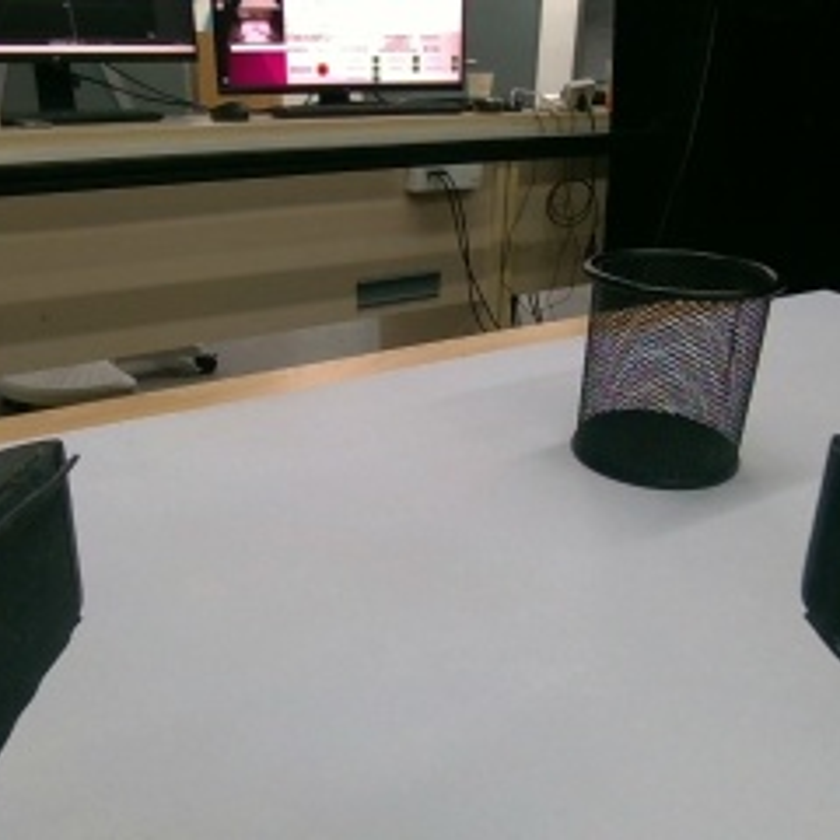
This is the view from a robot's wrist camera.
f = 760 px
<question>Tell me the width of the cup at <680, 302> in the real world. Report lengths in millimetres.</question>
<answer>75 millimetres.</answer>
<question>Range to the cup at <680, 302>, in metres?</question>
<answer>0.325 metres.</answer>
